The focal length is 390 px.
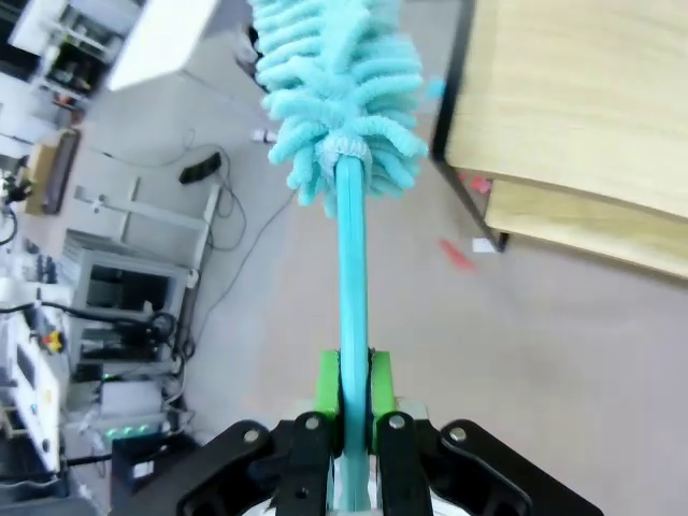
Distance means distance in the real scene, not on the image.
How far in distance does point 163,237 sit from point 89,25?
3.50 metres

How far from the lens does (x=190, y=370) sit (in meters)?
2.01

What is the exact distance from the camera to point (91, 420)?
1.59m

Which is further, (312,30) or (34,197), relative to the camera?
(34,197)

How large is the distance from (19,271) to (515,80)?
2.53 metres

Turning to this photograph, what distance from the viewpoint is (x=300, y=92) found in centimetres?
13.0

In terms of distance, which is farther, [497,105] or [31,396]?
[31,396]

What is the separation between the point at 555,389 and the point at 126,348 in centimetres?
203.8

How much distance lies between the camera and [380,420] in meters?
0.11

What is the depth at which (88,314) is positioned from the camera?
1.48 meters

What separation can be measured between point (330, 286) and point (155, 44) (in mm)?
1214

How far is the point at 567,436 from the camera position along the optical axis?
45.4cm

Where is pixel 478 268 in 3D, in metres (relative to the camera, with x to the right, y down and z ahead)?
(0.190, 0.005, 0.552)

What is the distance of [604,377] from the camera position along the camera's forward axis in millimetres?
443

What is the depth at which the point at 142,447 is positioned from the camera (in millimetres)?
1635

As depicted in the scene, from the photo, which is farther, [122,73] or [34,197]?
[34,197]

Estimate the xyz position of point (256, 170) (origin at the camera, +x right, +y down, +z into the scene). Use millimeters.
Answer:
(-496, -506, 2009)
